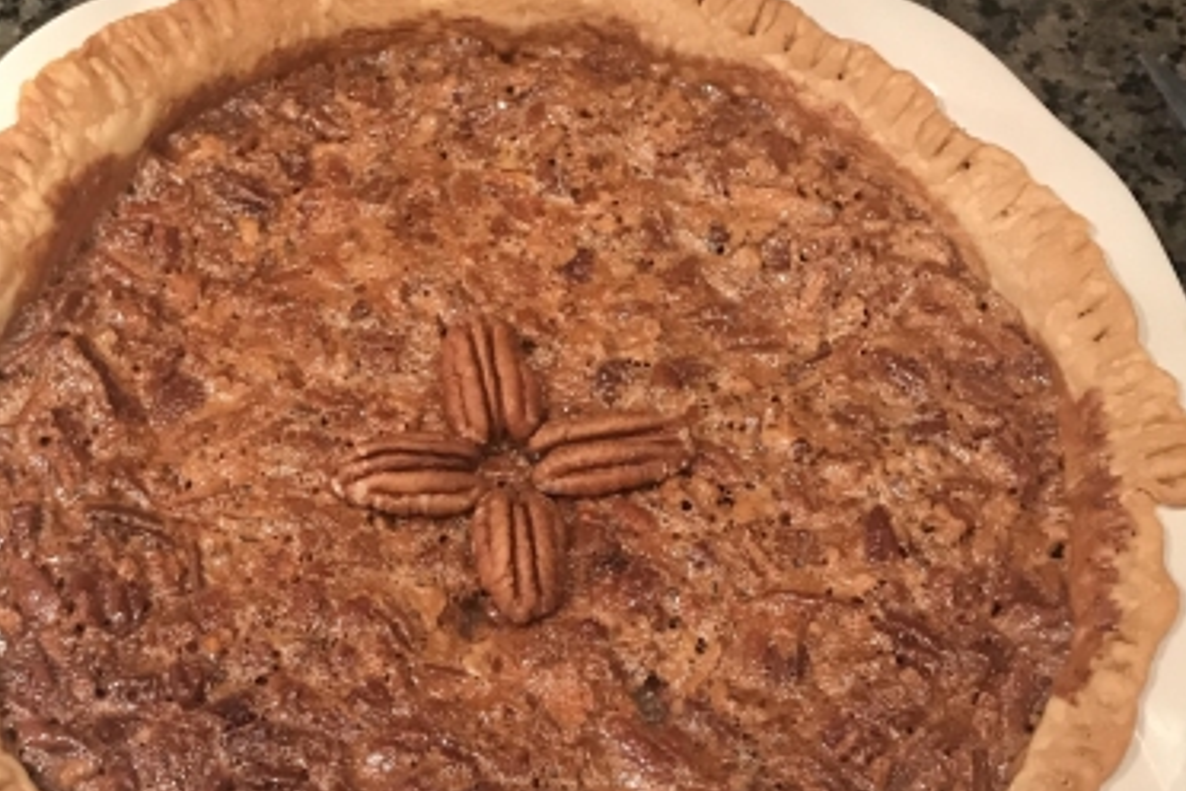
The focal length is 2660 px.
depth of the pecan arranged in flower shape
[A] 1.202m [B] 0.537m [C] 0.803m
B
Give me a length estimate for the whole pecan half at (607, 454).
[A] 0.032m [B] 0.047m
A
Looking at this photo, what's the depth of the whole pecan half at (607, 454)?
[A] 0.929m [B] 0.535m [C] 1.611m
B
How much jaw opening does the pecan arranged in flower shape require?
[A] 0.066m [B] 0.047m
A
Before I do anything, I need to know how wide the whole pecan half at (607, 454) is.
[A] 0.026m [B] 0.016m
B
